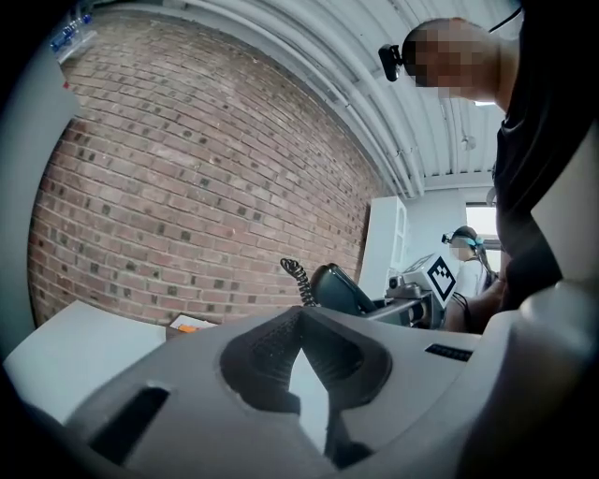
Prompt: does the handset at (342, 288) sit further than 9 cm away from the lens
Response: yes

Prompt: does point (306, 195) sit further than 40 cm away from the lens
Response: yes

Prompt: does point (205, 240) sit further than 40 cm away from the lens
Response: yes

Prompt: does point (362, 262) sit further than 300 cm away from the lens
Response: no

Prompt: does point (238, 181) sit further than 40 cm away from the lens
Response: yes

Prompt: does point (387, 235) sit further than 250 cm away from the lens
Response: no

